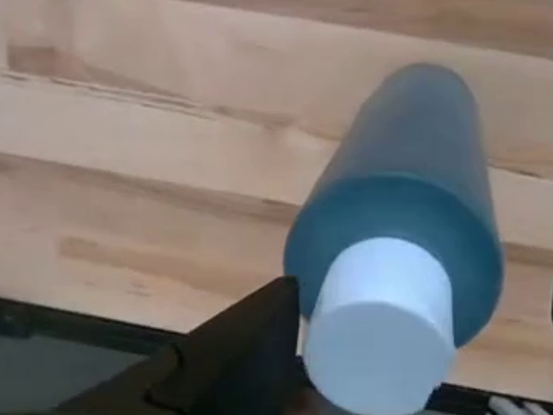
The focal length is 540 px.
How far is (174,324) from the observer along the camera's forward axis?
331 mm

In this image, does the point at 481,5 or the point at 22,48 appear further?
the point at 22,48

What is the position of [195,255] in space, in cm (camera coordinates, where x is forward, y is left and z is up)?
(30.4, 4.2, -2.6)

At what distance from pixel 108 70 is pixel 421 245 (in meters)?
0.213

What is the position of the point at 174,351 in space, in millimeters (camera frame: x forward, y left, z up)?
(75, 13, -19)

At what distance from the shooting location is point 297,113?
0.820 ft

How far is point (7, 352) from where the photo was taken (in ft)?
1.114

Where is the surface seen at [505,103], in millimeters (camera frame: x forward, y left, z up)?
(218, -99, 45)

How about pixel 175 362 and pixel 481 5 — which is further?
pixel 481 5

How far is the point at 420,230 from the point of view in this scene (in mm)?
100

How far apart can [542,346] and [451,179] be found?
8.01 inches

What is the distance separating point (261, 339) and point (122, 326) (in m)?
0.278

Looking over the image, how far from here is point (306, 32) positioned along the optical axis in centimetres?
23.3

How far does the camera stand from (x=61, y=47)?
273 millimetres

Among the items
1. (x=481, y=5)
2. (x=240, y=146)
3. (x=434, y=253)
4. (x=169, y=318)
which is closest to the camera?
(x=434, y=253)

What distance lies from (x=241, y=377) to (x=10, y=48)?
0.258 metres

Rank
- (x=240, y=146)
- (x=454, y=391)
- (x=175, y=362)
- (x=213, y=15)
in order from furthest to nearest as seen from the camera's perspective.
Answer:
1. (x=454, y=391)
2. (x=240, y=146)
3. (x=213, y=15)
4. (x=175, y=362)

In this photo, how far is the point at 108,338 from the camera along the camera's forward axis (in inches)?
13.44

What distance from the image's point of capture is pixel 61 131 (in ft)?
0.963

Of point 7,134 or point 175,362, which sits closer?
point 175,362

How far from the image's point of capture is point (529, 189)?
23.0 centimetres

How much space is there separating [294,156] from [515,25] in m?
0.116

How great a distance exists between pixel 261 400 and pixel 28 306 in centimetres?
30.7
